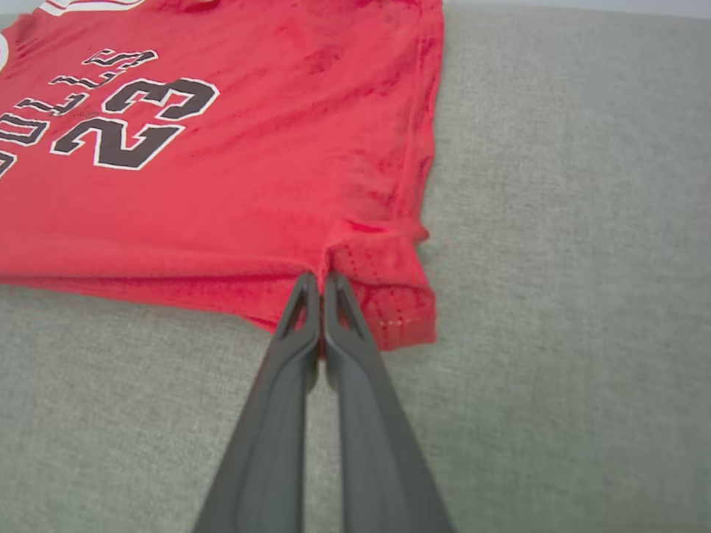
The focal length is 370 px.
Which of point column 76, row 53 and point column 127, row 154 is at the front, depth-wise?
Answer:
point column 127, row 154
Please tell me the depth of point column 469, row 93 as seen from the camera. Report lengths in cm. Leave out the unit.
Answer:
22.5
Who is nearer to the camera, point column 678, row 141 or point column 74, row 506?
Answer:
point column 74, row 506
